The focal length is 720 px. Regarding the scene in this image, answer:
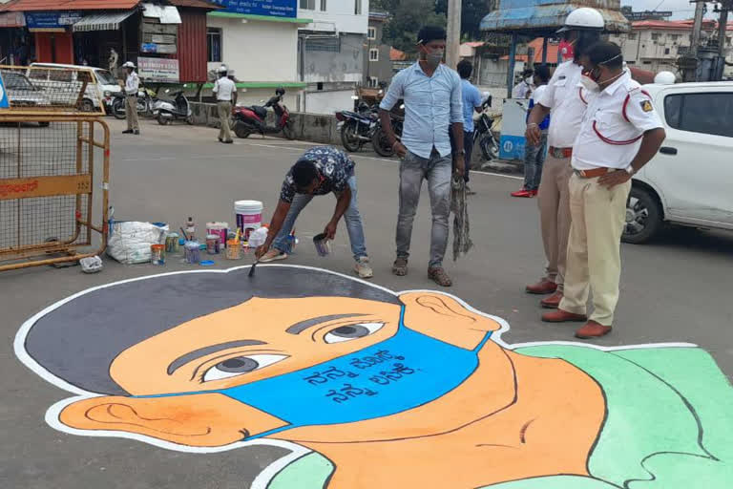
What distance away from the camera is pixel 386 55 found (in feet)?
205

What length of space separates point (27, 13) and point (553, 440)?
3181 cm

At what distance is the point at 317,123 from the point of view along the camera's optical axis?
18.1 metres

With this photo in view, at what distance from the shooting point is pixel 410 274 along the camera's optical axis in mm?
6328

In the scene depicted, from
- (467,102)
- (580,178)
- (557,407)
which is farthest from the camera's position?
(467,102)

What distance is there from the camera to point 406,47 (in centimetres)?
7862

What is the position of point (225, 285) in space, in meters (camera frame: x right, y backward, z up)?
(-1.14, -5.82, -0.33)

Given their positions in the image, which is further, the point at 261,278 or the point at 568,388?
the point at 261,278

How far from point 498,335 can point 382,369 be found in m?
1.06

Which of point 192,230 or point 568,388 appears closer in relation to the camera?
point 568,388

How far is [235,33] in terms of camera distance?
1296 inches

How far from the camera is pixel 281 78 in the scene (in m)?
36.0

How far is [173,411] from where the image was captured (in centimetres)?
363

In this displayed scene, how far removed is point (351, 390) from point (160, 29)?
25.4 metres

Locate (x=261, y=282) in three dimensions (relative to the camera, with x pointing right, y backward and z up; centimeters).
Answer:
(-87, -594, -31)

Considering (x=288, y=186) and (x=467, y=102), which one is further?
(x=467, y=102)

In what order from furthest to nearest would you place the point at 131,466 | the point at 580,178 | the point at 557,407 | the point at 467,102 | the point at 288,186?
the point at 467,102 → the point at 288,186 → the point at 580,178 → the point at 557,407 → the point at 131,466

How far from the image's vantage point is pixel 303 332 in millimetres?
4805

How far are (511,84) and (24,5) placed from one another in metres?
23.6

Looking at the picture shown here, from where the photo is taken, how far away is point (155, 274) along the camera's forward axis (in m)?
6.04

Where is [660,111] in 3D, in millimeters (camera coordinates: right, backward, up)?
(3041, -7398, 1375)

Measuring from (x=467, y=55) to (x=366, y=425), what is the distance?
205ft

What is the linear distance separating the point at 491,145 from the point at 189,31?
1812cm
